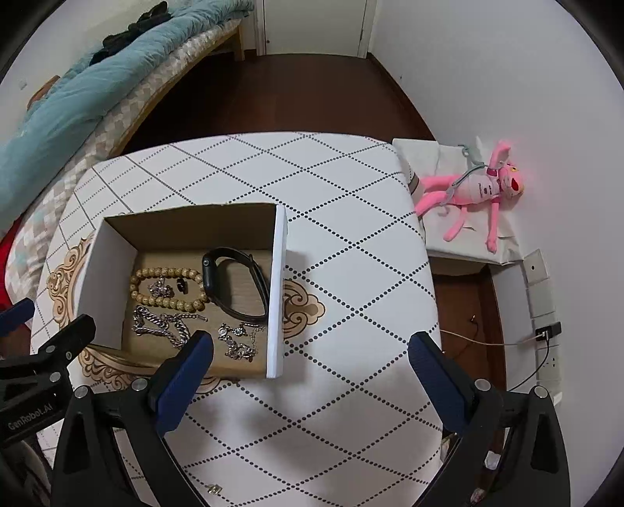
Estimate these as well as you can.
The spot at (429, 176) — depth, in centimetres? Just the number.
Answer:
60.4
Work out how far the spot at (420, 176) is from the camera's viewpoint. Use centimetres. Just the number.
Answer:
61.1
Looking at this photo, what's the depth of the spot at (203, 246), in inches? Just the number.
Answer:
8.4
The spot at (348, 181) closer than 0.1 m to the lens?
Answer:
no
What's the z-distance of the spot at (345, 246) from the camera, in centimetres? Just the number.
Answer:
23.5
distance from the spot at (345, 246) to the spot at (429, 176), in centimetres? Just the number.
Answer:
53.9
